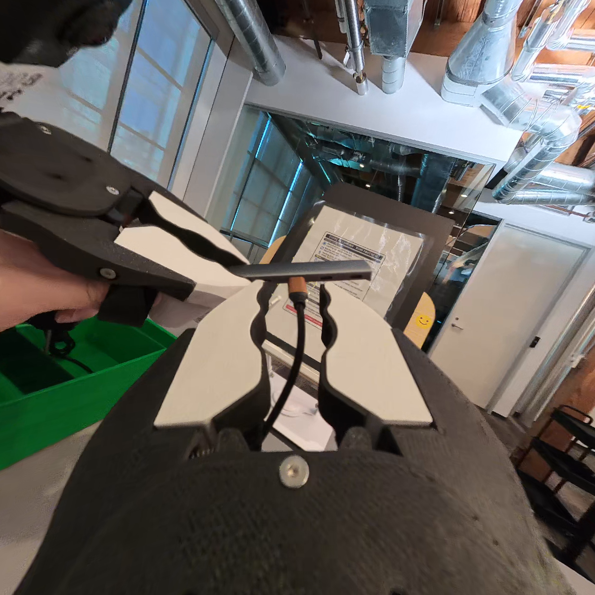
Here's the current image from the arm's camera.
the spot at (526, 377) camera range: 127 inches.
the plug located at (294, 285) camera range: 6 inches.
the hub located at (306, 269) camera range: 7 inches.
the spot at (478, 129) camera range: 89 inches.
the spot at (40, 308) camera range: 5 inches.
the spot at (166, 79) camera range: 103 inches.
